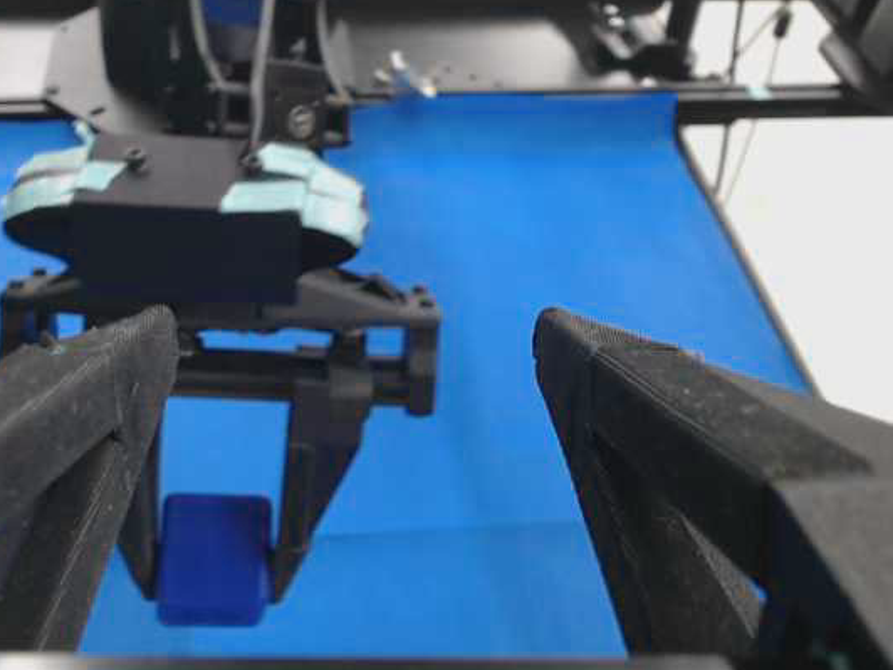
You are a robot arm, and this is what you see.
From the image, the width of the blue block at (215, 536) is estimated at 3.5 centimeters.
